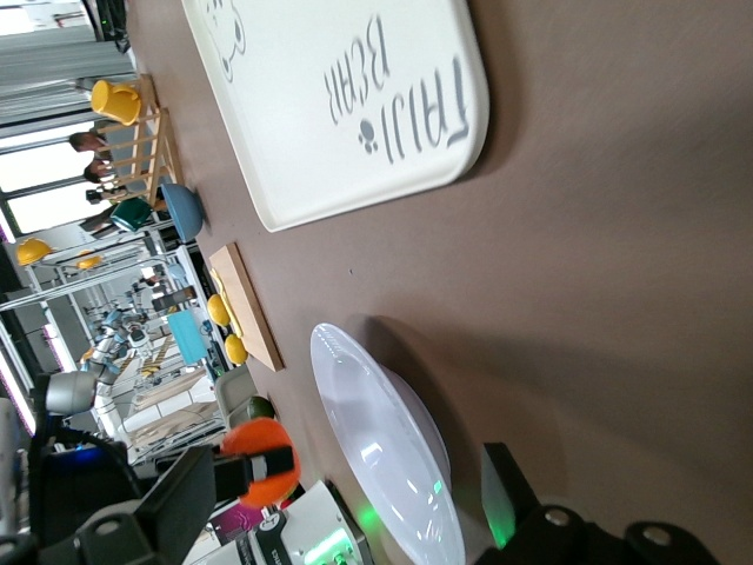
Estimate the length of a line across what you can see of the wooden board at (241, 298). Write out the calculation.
True size ≈ 24.2 cm
Endpoints: (221, 248), (268, 367)
Size in the image = √((268 - 221)² + (367 - 248)²) = 128 px
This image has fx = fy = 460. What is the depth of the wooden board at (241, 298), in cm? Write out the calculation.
Distance = focal length · true size / size in the image = 460 · 24.2 / 128 = 87.0 cm
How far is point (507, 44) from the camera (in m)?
0.161
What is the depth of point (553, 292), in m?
0.186
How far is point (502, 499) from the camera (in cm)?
12.2
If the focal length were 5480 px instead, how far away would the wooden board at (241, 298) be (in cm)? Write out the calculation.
Distance = focal length · true size / size in the image = 5480 · 24.2 / 128 = 1036.1 cm
